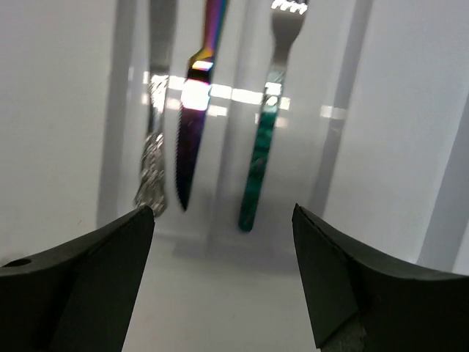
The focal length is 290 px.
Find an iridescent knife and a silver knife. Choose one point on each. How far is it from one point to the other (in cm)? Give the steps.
Iridescent knife: pixel (192, 139), depth ≈ 22.7 cm
Silver knife: pixel (150, 169), depth ≈ 22.8 cm
Offset in the image plane ≈ 4.1 cm
Depth offset = 22.8 - 22.7 = 0.1 cm
Distance = √(offset in the image plane² + depth offset²) = √(4.1² + 0.1²) = 4.1 cm
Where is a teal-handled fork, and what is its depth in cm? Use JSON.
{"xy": [260, 154], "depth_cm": 22.9}
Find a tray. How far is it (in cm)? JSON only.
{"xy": [310, 132], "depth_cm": 22.6}
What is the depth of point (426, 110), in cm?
22.3
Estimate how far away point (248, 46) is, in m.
0.214
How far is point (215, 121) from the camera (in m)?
0.224
